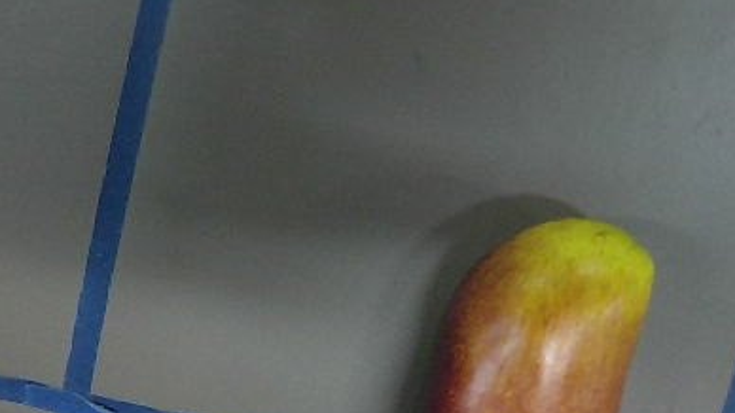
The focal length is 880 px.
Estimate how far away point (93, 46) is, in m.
0.273
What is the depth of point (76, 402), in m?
0.297
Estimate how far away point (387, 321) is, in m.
0.294
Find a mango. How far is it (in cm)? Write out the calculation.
Pixel: (546, 319)
Edges: (437, 359), (617, 412)
Span in the image = sqrt((617 - 437)**2 + (412 - 359)**2) = 188 px
True span ~ 5.9 cm
Distance from the camera = focal length * true span / span in the image = 880 * 5.9 / 188 = 27.6 cm
